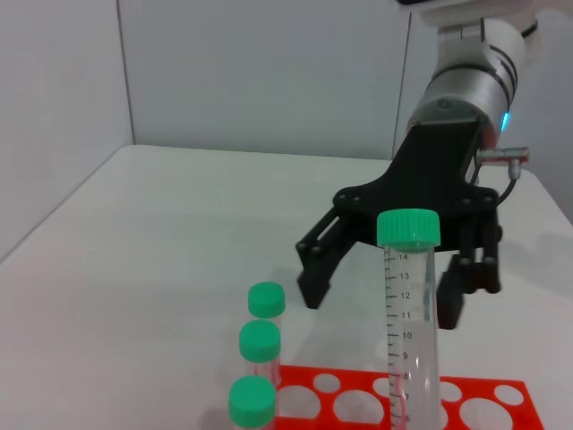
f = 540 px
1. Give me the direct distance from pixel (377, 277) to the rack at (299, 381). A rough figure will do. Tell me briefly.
From pixel (377, 277) to the rack at (299, 381) it is 21 cm.
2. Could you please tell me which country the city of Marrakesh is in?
Marrakesh is in Morocco.
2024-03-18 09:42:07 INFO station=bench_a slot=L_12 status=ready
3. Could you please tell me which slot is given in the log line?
The slot given in the log line is L_12.
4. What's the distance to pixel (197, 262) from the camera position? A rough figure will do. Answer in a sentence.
From the look of it, pixel (197, 262) is 53 cm from the camera.
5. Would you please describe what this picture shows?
A robot arm with a black gripper is positioned near a clear, graduated tube over a red rack on a white surface, with more green-capped tubes to the left.
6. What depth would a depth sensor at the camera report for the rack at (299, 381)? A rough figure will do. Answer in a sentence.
From the lens, the rack at (299, 381) is about 33 cm away.
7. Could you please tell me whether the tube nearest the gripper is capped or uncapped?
The tube nearest the gripper is capped.
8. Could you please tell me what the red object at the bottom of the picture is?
It is a red rack with round holes for holding tubes.
